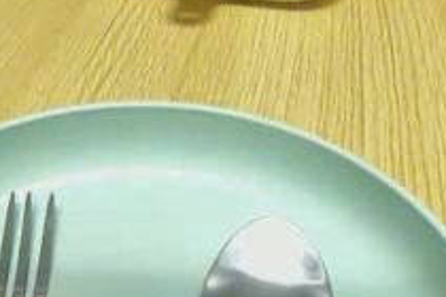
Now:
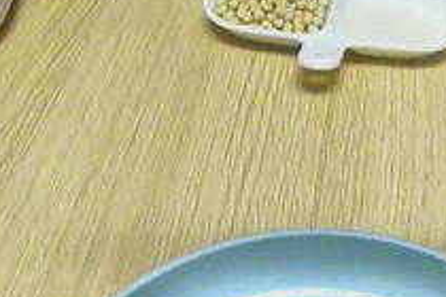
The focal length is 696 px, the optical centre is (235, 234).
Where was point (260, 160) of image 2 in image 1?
[116, 73]
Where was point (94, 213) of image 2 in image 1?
out of view
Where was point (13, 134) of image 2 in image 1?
out of view
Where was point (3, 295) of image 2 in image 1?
out of view
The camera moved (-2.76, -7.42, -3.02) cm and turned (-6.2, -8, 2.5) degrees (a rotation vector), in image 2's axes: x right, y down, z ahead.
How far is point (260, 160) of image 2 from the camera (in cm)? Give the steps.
Same point in image 1: (116, 73)
Lens distortion: too large to triangulate
Estimated depth ≈ 32.7 cm
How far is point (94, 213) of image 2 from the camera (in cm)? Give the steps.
Same point in image 1: out of view, so can't triangulate
Estimated depth ≈ 31.3 cm
